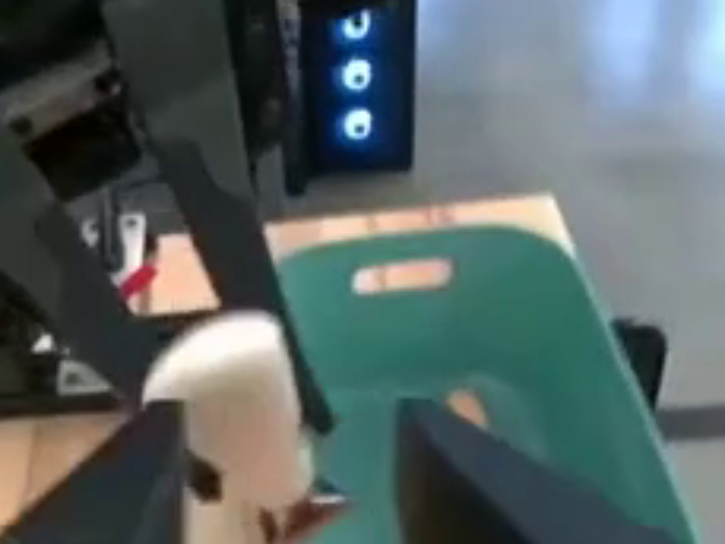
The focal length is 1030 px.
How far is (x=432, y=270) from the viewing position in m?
0.65

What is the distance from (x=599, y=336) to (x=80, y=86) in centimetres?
41.9

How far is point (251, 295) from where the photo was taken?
162mm

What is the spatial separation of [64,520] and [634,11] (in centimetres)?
300.7

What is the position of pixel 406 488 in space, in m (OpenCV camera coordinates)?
(0.004, 0.021, 0.104)

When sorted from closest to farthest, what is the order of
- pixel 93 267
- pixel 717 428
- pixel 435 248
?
pixel 93 267, pixel 435 248, pixel 717 428

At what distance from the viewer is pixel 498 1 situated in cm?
299.7

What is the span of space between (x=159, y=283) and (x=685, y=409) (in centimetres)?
124.0

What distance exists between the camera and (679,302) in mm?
1999

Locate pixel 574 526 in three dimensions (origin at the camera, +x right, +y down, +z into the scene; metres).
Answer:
(0.015, 0.019, 0.080)

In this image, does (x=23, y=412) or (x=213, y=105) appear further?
(x=23, y=412)

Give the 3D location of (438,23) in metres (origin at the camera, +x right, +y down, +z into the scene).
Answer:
(0.201, -0.693, 2.937)

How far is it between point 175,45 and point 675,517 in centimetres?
37.9

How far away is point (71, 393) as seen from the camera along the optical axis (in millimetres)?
691

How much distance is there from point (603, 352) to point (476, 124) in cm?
200.2

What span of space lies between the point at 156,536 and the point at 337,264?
1.842 ft

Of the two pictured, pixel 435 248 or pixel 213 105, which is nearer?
pixel 213 105

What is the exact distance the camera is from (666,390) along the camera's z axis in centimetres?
183.1

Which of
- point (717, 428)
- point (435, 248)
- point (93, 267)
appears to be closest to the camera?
point (93, 267)

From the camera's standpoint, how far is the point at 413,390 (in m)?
0.69

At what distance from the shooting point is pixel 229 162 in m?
0.17

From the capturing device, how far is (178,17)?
17.1 centimetres
